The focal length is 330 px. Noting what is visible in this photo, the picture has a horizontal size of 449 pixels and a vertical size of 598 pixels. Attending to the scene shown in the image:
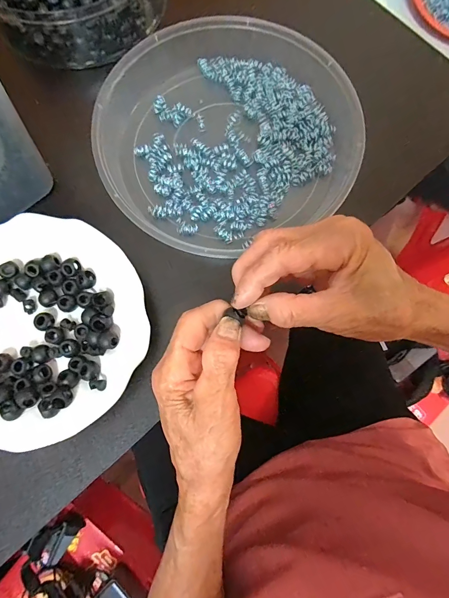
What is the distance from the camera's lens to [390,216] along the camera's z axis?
44.09 inches

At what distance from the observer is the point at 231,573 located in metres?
0.292

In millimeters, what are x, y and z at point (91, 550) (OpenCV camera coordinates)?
(-248, 470, 622)

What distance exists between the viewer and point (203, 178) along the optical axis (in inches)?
12.28

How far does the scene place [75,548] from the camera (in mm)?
607

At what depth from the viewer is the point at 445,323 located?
0.683 feet

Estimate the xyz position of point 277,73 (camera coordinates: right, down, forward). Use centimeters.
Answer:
(5.4, -22.7, 33.5)

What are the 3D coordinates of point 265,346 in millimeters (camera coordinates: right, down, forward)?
(29, 34, 234)

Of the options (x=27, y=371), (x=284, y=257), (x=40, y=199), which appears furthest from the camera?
(x=40, y=199)

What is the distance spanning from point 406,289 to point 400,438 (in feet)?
1.031

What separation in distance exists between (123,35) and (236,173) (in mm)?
181

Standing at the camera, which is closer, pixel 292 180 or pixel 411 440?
pixel 292 180

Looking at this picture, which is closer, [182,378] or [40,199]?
[182,378]

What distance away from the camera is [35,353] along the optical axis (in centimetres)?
27.0

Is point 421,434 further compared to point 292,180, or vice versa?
point 421,434

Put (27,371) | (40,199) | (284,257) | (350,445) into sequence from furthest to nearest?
(350,445)
(40,199)
(27,371)
(284,257)

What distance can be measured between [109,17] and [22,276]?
255mm

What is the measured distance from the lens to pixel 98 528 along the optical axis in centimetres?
61.6

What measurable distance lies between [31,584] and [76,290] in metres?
0.587

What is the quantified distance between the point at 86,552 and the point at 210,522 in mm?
553

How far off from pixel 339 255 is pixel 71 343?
0.711 feet

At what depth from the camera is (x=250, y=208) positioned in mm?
306

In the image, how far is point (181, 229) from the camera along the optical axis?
0.975ft
